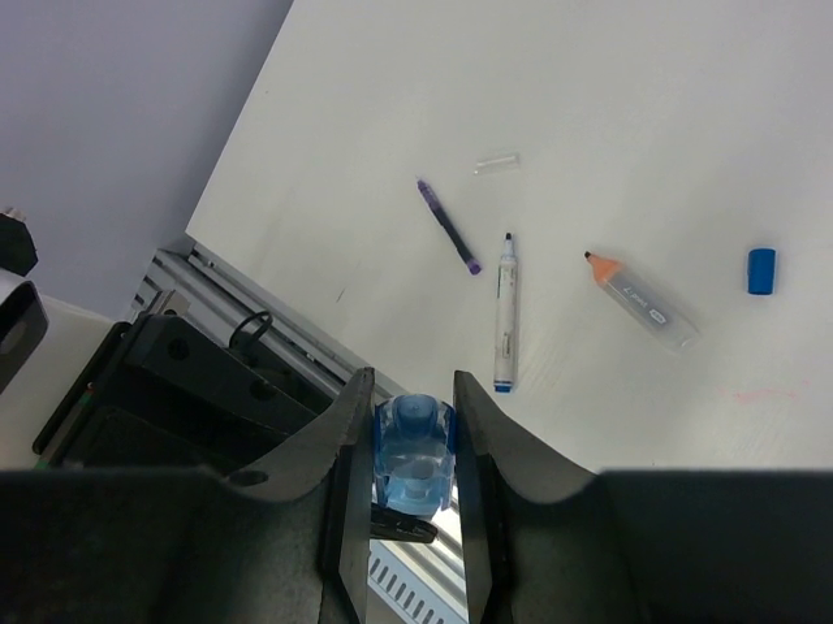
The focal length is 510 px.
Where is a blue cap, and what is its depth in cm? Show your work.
Position in the image: (762, 259)
Edges: (761, 248), (761, 294)
Span in the image = 294 - 248 = 46 px
Physical span ≈ 3.2 cm
Depth = focal length · physical span / span in the image = 510 · 3.2 / 46 = 35.5 cm
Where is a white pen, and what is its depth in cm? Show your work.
Position in the image: (508, 269)
Edges: (504, 392), (510, 235)
Span in the image = √((510 - 504)² + (392 - 235)²) = 157 px
Physical span ≈ 13.6 cm
Depth = focal length · physical span / span in the image = 510 · 13.6 / 157 = 44.2 cm
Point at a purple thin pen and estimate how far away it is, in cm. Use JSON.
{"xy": [426, 191], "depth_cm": 49.5}
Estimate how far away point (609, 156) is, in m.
0.420
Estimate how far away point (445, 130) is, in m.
0.499
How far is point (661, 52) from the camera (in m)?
0.412
